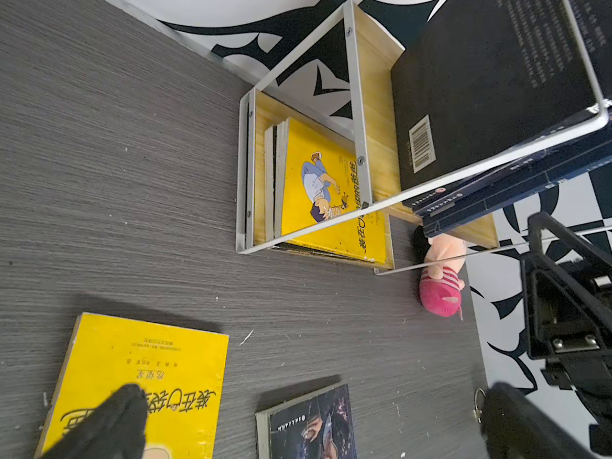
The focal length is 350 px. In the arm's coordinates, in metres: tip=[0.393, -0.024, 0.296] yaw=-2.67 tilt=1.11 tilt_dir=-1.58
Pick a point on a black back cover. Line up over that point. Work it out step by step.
Black back cover: at (504, 67)
Spot straight below the gripper: (71, 395)
Error right in the image ~ 0.147 m
Error up in the image ~ 0.190 m
Image right, in the arm's axes = (cos(yaw), sin(yaw)) = (cos(-2.67), sin(-2.67)) = (-0.891, -0.454)
Image up, in the arm's axes = (-sin(yaw), cos(yaw)) = (0.454, -0.891)
Move = error right * image right + error up * image up = 0.147 * (-0.891, -0.454) + 0.190 * (0.454, -0.891) = (-0.045, -0.236) m
Target = tip + move = (0.393, -0.024) + (-0.045, -0.236) = (0.348, -0.260) m
Length of the move = sqrt((-0.045)**2 + (-0.236)**2) = 0.240 m
Lined up already (within 0.02 m)? 0.240 >= 0.02, so no
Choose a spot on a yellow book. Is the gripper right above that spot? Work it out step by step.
Yellow book: at (319, 187)
Spot straight below the gripper: (71, 395)
Error right in the image ~ 0.216 m
Error up in the image ~ 0.226 m
Image right, in the arm's axes = (cos(yaw), sin(yaw)) = (cos(-2.67), sin(-2.67)) = (-0.891, -0.454)
Image up, in the arm's axes = (-sin(yaw), cos(yaw)) = (0.454, -0.891)
Move = error right * image right + error up * image up = 0.216 * (-0.891, -0.454) + 0.226 * (0.454, -0.891) = (-0.090, -0.299) m
Target = tip + move = (0.393, -0.024) + (-0.090, -0.299) = (0.303, -0.323) m
Length of the move = sqrt((-0.090)**2 + (-0.299)**2) = 0.312 m
Lined up (within 0.02 m)? 0.312 >= 0.02, so no
